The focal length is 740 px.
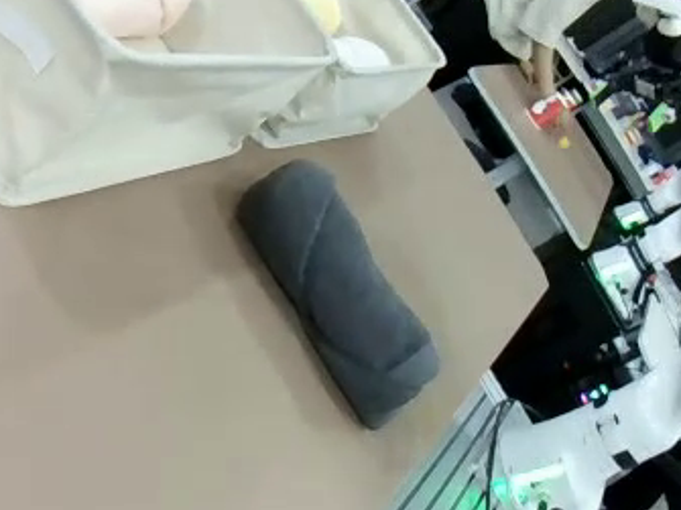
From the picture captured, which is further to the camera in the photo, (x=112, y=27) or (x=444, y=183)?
(x=444, y=183)

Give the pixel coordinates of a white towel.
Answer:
(356, 53)

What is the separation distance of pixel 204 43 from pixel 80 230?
25.2 cm

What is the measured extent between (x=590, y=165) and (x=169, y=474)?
7.943ft

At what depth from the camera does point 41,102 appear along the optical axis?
0.401m

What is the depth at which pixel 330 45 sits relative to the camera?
0.599 meters

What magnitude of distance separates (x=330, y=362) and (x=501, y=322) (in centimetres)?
39.9

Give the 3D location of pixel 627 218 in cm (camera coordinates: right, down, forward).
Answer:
(95.4, -13.7, 233.7)

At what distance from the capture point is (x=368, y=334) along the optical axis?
22.14 inches

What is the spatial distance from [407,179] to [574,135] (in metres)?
1.909

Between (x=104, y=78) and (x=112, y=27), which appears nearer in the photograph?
(x=104, y=78)

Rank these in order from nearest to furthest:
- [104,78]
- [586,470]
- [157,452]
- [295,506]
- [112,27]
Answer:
[104,78] → [157,452] → [295,506] → [112,27] → [586,470]

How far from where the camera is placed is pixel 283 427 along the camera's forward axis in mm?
519

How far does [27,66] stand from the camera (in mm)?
397

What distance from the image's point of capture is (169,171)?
0.571 metres

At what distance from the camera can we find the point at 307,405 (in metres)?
0.552

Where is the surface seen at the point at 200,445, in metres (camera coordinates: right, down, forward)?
(-0.089, 0.121, 0.450)

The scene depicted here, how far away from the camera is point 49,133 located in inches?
16.15
